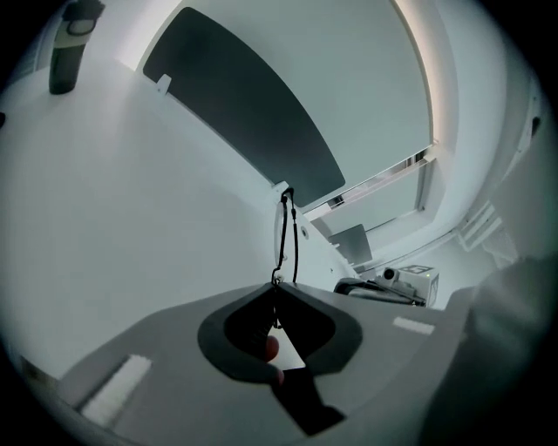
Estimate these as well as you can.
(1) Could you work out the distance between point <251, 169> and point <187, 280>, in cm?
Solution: Around 39.6 centimeters.
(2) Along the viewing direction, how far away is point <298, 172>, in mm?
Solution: I'd estimate 465 millimeters.
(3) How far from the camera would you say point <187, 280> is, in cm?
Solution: Point <187, 280> sits about 15.1 centimeters away.
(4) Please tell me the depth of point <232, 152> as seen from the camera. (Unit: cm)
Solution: It's roughly 38.5 centimeters from the lens.
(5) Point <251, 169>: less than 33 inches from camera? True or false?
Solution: True.
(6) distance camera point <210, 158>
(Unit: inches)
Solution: Roughly 11.7 inches from the viewpoint.
